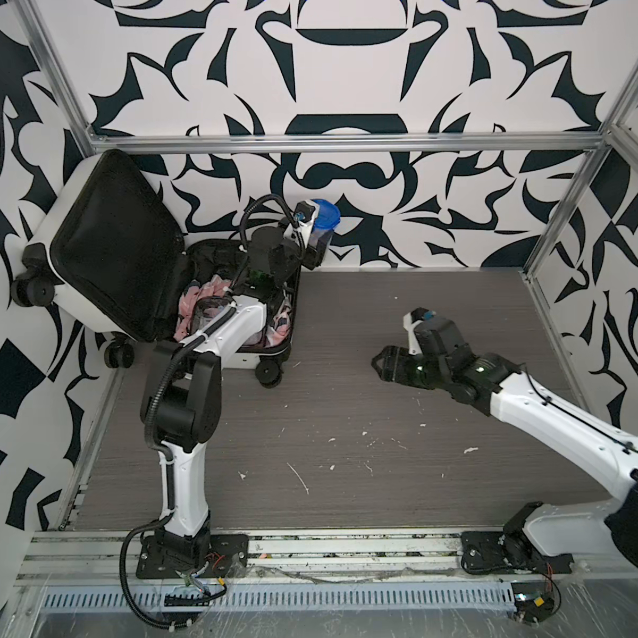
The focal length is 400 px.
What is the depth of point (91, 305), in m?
0.811
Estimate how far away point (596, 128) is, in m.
0.948
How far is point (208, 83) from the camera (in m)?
0.867
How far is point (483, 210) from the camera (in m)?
1.132
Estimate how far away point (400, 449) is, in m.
0.893
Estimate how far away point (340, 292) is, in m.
1.247
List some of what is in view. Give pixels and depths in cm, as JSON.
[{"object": "aluminium frame rail", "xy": [580, 141], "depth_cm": 97.0}, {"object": "small green circuit board", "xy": [533, 601], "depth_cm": 71.3}]
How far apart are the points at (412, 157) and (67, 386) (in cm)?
97.9
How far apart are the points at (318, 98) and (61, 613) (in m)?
1.116
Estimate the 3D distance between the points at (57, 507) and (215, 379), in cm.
60.7
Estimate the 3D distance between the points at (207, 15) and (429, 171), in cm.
60.4
